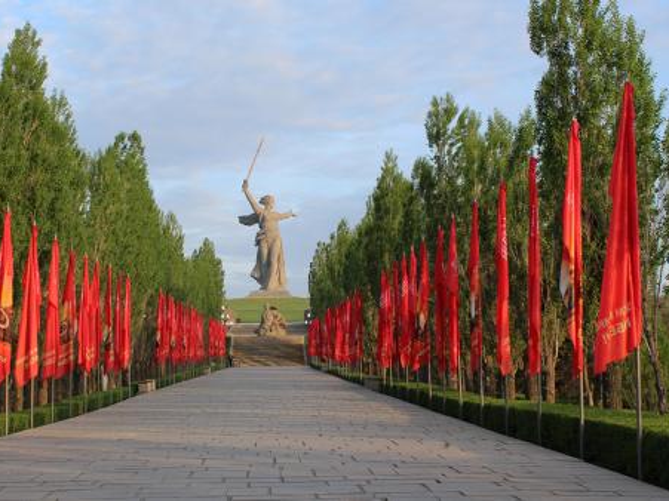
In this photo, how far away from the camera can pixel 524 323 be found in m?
37.3

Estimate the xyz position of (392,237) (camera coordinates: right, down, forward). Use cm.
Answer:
(315, -69, 5456)

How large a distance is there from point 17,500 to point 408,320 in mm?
24179

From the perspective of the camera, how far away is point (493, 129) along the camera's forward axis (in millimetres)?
40890

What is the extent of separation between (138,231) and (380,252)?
44.1 ft

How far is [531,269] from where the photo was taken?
20150 mm

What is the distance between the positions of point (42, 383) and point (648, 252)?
18.8 metres

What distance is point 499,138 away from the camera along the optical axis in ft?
133

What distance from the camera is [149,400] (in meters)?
39.8

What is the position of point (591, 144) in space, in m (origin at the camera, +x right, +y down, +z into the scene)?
(6.77, -2.80, 26.52)

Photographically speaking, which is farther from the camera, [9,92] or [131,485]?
[9,92]

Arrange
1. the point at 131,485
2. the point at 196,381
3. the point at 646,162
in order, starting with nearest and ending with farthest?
the point at 131,485 < the point at 646,162 < the point at 196,381

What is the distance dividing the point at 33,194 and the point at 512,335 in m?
18.3

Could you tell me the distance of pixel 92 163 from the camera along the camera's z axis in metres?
47.6

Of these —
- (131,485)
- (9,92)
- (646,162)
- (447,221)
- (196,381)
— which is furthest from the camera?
(196,381)

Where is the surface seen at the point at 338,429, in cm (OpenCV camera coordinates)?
(10, 421, 2354)

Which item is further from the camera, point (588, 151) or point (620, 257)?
point (588, 151)

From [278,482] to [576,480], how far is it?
4056 millimetres

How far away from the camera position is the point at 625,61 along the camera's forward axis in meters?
27.3

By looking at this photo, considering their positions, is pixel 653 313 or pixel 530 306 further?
pixel 653 313

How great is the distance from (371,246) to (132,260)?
1388cm

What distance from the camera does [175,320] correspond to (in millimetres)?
59223

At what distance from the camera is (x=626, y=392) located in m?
52.0
